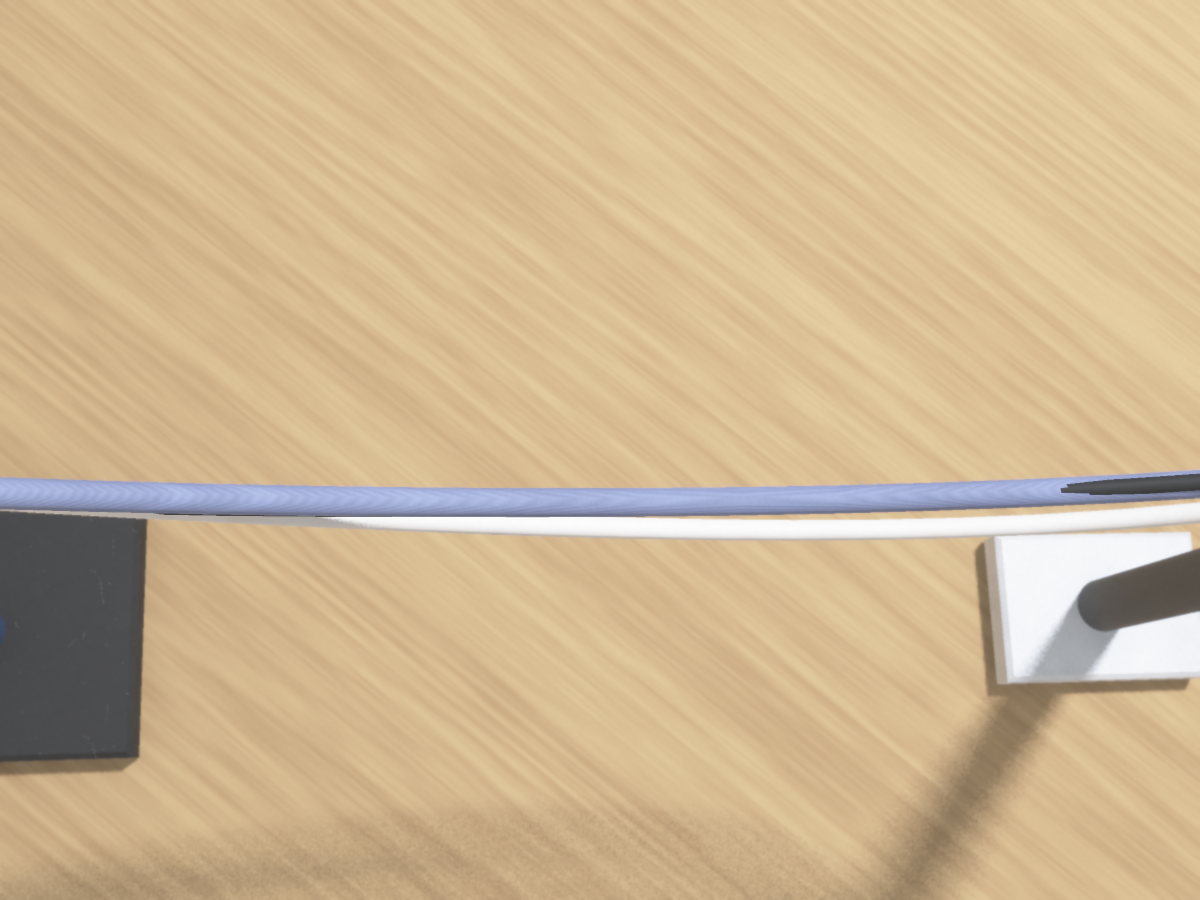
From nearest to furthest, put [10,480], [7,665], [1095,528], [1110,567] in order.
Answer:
[10,480] < [1095,528] < [7,665] < [1110,567]

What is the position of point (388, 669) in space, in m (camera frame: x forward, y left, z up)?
(0.536, 0.078, -0.081)

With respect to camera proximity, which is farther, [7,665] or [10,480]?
[7,665]

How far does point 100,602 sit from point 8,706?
0.05 meters

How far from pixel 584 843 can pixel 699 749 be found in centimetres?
5.4

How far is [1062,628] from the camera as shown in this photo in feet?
1.80

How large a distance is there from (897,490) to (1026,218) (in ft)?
1.08

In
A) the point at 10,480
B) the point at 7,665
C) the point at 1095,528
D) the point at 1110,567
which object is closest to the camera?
the point at 10,480

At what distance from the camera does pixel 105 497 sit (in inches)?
10.92

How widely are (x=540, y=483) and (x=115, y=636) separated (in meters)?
0.16

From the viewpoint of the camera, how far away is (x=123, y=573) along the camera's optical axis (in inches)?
20.46

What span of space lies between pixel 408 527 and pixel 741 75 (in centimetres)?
34.9

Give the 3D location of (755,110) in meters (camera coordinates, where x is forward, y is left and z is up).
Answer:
(0.599, -0.064, 0.140)

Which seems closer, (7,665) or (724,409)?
(7,665)

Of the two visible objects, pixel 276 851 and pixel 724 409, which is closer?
pixel 276 851

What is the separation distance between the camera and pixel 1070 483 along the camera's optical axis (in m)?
0.31

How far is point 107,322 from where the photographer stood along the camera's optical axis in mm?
554

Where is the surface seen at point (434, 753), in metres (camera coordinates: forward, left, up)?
(0.531, 0.060, -0.111)

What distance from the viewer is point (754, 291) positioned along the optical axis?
1.909 ft

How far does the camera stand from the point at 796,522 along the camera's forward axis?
0.35m

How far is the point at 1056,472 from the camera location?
1.895 ft

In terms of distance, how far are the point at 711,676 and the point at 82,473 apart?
0.25m

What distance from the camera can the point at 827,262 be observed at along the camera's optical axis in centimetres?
58.8
